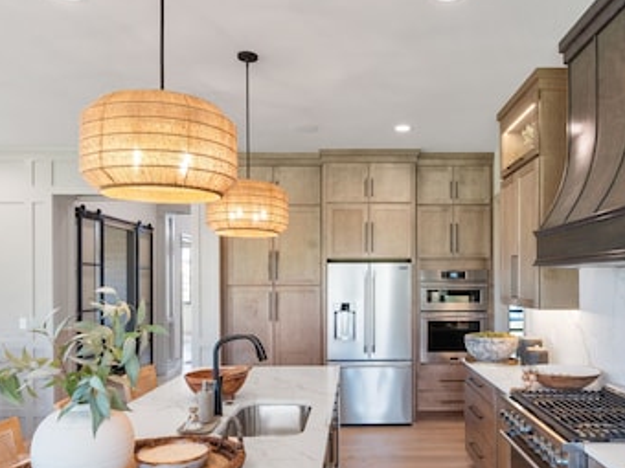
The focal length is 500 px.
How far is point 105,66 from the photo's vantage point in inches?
131

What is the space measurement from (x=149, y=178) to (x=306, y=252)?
364cm

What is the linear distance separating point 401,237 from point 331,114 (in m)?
1.58

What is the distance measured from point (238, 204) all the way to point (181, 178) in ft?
4.67

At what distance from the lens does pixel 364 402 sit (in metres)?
4.88

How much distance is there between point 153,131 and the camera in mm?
1577

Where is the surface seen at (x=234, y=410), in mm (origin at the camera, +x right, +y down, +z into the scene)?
(-376, 878, 2441)

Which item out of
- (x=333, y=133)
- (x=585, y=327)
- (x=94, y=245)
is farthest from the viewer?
(x=94, y=245)

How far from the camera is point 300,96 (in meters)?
3.73

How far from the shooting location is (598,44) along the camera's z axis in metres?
2.28

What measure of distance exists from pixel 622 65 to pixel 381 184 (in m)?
3.14

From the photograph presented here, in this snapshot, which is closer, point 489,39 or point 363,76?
point 489,39

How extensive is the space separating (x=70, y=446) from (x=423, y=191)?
4.45 m

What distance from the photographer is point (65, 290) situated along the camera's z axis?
5472 millimetres

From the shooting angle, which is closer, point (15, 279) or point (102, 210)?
point (15, 279)

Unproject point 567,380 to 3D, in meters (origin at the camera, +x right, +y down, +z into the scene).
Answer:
(1.43, 0.83, 2.60)

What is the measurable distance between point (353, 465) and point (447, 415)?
1.64 m

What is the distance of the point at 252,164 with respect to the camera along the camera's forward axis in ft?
17.5

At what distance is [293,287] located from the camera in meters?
5.18

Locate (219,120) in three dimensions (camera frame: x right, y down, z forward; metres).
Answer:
(-0.29, -0.36, 1.70)

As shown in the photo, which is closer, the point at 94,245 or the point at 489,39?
the point at 489,39

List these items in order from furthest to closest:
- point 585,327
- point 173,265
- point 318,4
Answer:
point 173,265
point 585,327
point 318,4

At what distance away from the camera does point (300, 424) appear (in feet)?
8.15
